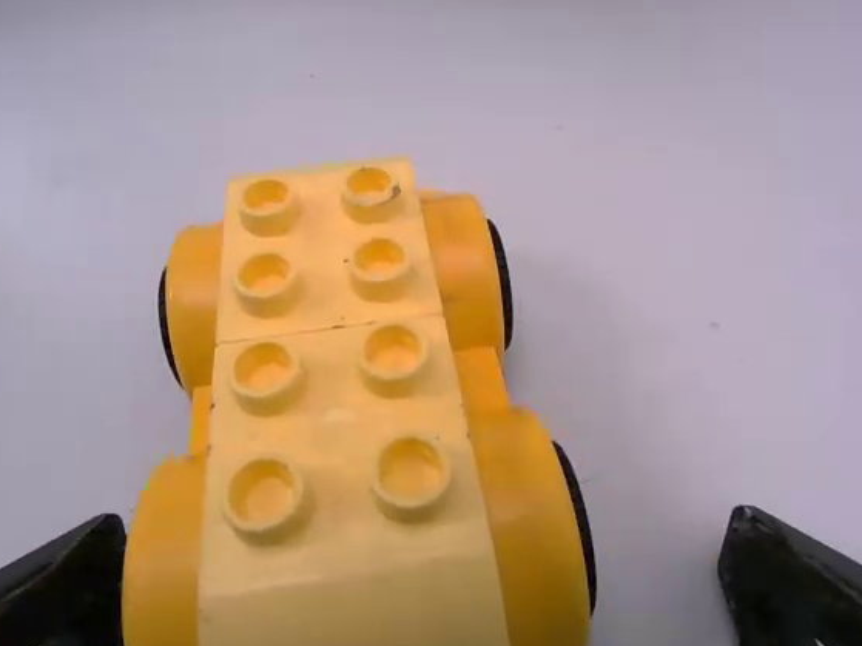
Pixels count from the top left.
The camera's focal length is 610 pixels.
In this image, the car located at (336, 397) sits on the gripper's left.
